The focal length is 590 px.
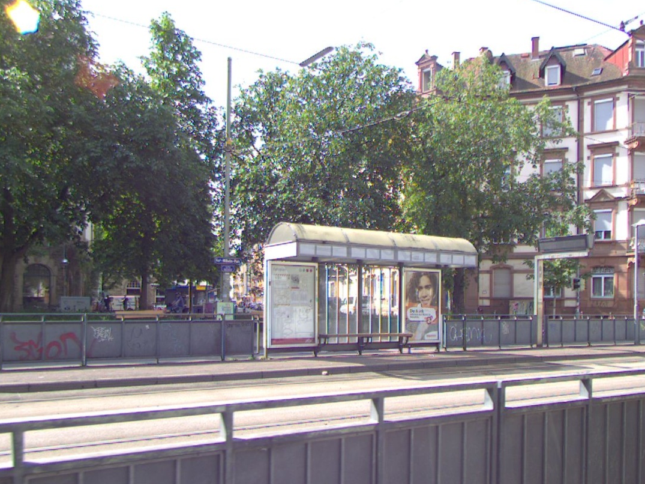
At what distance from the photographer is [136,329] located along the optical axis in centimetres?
1144

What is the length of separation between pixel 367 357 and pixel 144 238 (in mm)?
14513

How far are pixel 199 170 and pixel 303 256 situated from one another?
1276cm

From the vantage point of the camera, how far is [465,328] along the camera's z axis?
16643mm

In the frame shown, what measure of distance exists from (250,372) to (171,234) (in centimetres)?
1581

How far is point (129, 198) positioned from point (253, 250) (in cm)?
626

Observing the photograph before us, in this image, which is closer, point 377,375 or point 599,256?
point 377,375

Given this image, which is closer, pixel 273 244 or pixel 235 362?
pixel 235 362

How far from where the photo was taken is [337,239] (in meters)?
12.7

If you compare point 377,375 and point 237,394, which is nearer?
point 237,394

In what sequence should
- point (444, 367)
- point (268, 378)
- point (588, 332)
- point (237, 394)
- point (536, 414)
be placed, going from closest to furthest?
point (536, 414)
point (237, 394)
point (268, 378)
point (444, 367)
point (588, 332)

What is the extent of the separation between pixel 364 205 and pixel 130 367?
14.9m

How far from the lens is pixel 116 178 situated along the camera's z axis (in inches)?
749

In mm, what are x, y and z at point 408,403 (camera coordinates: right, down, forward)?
(1192, 2156, 8144)

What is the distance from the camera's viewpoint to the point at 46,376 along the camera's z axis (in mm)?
8919

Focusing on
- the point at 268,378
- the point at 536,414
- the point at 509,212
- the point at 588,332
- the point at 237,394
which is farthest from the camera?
the point at 509,212

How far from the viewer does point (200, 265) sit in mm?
26002

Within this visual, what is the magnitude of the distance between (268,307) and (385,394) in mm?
4929

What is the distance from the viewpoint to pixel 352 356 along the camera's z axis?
12489 mm

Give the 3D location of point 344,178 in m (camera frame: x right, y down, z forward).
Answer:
(0.83, -2.45, 24.37)

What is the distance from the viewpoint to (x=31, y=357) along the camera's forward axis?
33.8ft

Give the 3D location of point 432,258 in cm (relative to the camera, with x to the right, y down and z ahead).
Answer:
(258, 39, 1418)

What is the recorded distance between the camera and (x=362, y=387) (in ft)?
30.9
